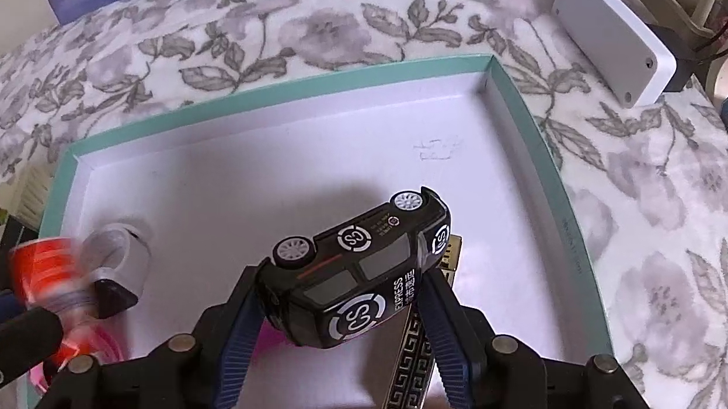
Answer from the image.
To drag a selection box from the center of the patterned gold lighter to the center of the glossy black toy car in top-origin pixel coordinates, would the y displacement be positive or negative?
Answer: negative
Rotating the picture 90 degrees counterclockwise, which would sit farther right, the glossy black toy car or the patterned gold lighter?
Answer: the patterned gold lighter
